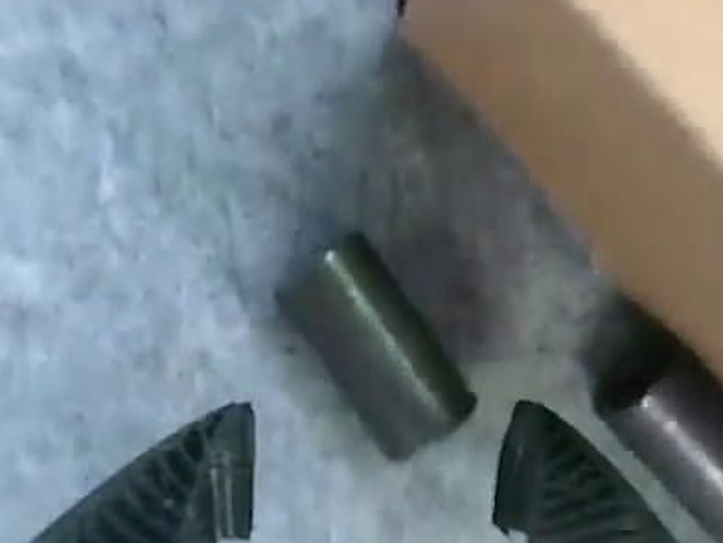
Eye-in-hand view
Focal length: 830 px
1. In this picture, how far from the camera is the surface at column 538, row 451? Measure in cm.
11.3 cm
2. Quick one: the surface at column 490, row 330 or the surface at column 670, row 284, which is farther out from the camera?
The surface at column 490, row 330
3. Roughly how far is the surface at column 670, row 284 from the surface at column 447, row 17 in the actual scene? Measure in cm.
4.9 cm
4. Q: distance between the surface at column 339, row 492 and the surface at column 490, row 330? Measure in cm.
3.8 cm
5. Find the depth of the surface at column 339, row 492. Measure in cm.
14.3 cm
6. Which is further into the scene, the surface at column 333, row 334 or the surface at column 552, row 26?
The surface at column 333, row 334
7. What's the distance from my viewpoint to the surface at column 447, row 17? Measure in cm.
11.1 cm
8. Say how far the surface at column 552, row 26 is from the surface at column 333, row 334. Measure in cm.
6.1 cm
